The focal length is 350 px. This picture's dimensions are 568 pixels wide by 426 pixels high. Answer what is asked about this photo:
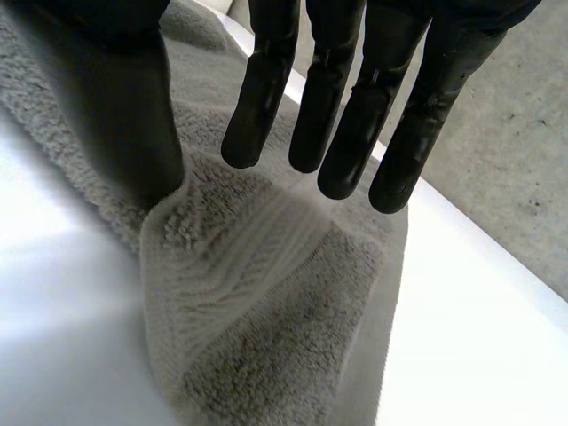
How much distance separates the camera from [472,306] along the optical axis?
12.36 inches

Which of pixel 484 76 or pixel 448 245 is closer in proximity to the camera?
pixel 448 245

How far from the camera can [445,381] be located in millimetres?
218

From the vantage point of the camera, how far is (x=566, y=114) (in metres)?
0.477

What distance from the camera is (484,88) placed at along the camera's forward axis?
53.8cm

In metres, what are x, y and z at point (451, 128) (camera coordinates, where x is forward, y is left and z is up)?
(0.570, -0.279, 0.134)

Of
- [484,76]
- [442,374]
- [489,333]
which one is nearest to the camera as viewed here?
[442,374]

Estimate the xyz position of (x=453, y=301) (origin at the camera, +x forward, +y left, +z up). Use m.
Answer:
(0.303, -0.150, -0.080)

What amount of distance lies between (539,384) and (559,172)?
341 millimetres

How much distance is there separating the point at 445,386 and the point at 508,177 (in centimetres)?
42.4

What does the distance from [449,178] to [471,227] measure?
0.326 feet

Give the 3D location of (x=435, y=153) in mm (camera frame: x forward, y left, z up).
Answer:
(588, -261, 95)

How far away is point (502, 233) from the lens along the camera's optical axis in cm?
53.1

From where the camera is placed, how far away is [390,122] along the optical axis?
631 mm

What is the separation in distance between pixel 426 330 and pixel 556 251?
0.379 m

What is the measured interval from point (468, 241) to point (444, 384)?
11.37 inches

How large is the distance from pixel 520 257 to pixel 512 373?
0.316 metres

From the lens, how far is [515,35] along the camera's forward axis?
0.510 metres

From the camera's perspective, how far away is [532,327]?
1.155ft

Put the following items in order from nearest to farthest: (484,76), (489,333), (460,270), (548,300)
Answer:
(489,333) < (460,270) < (548,300) < (484,76)

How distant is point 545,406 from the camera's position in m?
0.254

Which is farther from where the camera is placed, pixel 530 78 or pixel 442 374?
pixel 530 78

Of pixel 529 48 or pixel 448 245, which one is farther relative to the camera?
pixel 529 48
